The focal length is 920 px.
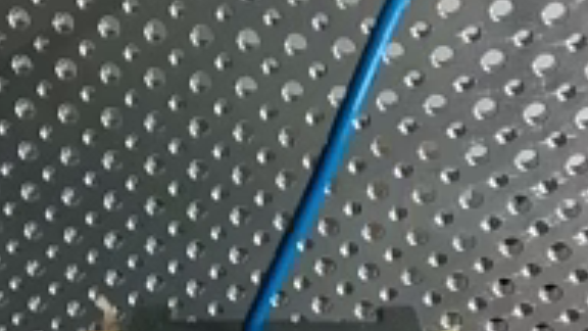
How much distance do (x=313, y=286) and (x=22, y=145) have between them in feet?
0.486

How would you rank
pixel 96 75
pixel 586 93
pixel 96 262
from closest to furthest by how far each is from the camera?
pixel 586 93
pixel 96 75
pixel 96 262

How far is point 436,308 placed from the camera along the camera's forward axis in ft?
1.378

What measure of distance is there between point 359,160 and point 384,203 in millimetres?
22

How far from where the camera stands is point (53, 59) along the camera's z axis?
40.1cm

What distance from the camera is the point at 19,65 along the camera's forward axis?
1.326 feet

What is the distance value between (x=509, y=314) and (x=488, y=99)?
10.0cm

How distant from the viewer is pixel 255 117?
39.8cm

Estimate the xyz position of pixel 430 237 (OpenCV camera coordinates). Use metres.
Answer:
(0.060, 0.032, 0.408)

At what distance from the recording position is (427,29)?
1.243ft

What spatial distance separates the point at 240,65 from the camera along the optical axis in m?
0.391

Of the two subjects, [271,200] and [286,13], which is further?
[271,200]

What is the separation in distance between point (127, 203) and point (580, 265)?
0.667 feet

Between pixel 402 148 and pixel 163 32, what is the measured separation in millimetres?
112

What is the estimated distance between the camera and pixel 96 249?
0.432 meters

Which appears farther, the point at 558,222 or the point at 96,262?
the point at 96,262

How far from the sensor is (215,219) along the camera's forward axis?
0.418 meters

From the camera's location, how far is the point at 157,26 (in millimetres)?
390

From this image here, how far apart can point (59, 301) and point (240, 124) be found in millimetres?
132

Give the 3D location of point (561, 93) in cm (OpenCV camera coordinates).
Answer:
(10.8, -2.9, 38.1)

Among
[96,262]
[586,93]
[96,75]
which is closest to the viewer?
[586,93]

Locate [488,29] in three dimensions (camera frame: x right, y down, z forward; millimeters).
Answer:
(77, -53, 373)
